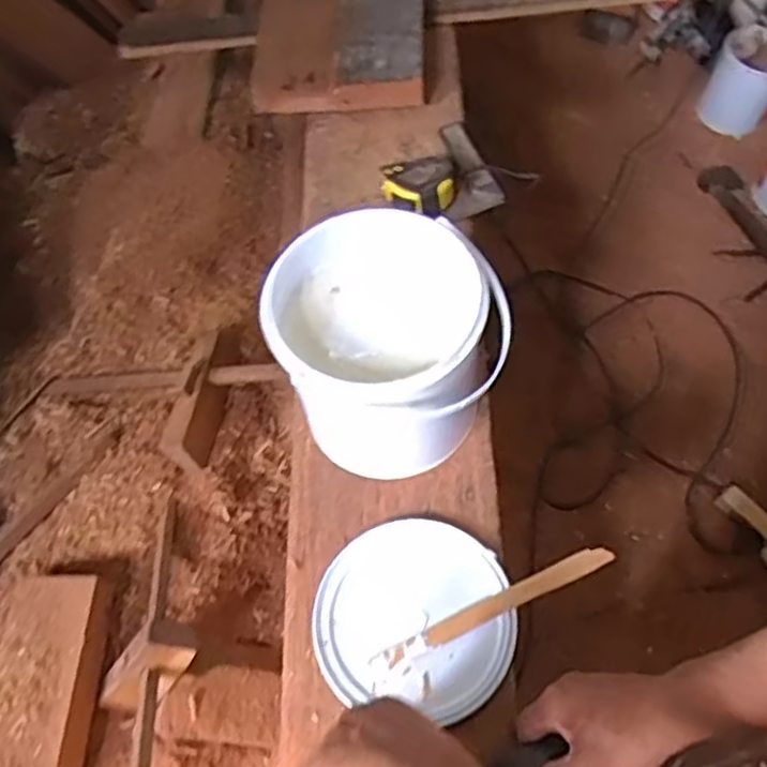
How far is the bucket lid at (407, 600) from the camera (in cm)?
68.7
